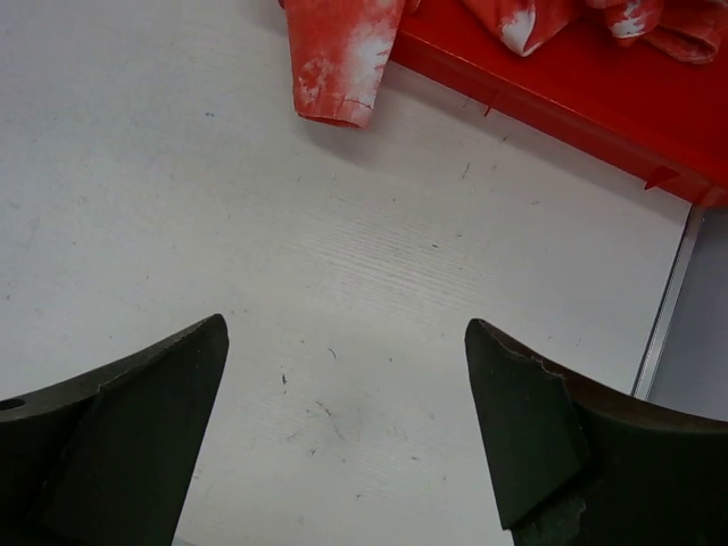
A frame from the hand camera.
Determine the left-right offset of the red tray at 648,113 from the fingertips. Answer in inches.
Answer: 9.7in to the right
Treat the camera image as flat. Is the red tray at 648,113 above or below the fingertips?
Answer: above
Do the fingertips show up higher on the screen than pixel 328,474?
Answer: yes
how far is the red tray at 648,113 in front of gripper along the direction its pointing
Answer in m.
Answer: 0.265m
